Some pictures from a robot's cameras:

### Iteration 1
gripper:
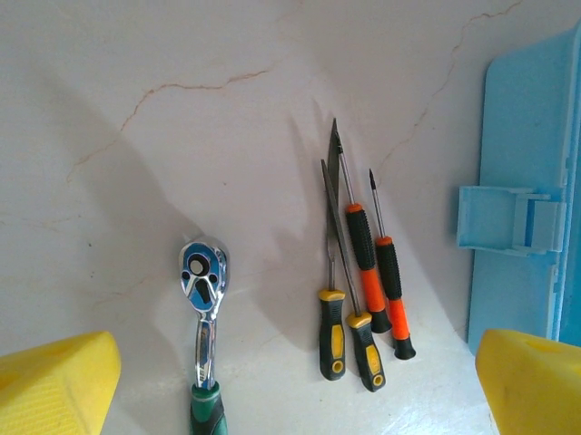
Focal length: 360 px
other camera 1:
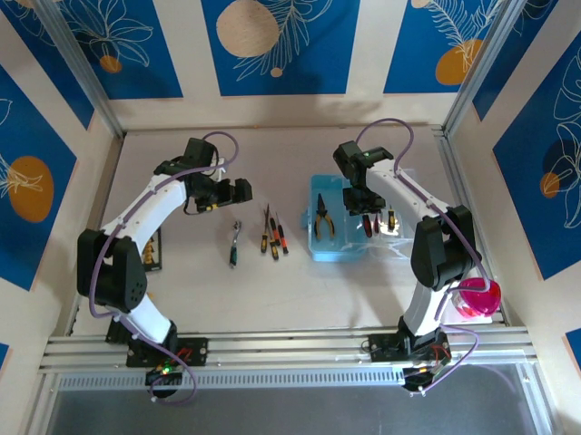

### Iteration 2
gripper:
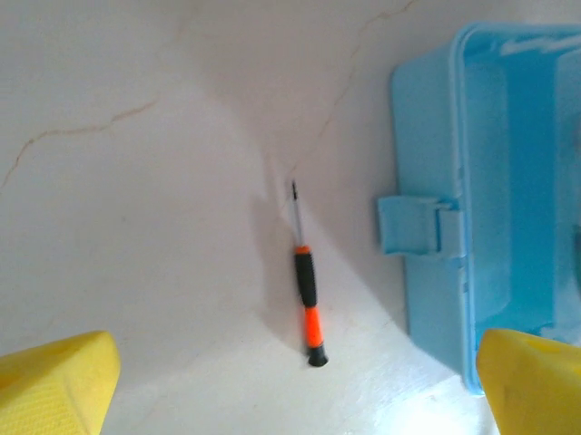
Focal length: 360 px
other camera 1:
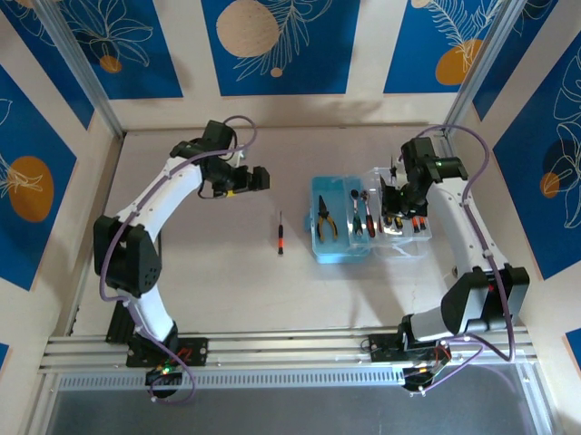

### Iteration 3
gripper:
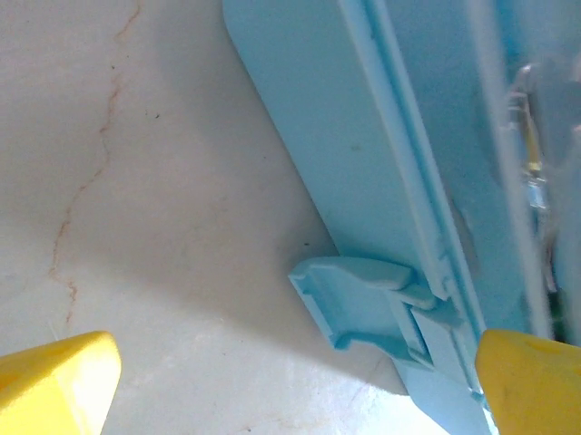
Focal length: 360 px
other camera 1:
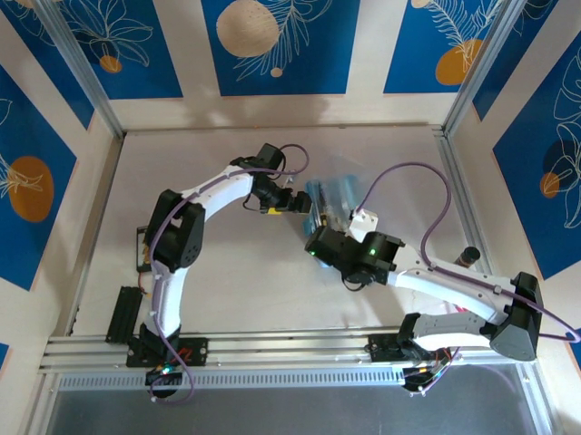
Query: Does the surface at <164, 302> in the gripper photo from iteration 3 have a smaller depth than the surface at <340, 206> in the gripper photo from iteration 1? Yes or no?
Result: yes
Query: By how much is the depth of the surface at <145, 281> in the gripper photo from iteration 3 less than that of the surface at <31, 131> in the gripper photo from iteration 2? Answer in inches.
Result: 2.7in
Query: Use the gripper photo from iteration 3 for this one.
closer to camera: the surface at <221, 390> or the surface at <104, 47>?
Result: the surface at <104, 47>
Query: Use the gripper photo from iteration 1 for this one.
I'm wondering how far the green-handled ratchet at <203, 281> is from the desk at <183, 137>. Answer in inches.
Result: ~3.2in
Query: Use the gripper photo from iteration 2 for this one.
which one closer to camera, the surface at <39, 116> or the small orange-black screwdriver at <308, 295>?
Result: the surface at <39, 116>
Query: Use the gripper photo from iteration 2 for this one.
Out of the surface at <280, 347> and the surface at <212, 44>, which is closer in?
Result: the surface at <212, 44>
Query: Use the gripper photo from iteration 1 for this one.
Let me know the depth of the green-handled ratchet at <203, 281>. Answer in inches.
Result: ~7.8in
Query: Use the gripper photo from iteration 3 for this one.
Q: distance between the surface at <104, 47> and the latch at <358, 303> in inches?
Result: ~4.9in
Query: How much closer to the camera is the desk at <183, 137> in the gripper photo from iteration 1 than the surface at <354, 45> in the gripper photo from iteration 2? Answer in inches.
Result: 2.7in
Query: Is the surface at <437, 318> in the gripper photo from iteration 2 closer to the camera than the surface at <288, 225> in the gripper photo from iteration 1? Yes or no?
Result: no
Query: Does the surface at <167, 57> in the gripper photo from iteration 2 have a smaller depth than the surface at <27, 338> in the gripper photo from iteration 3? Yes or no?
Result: no
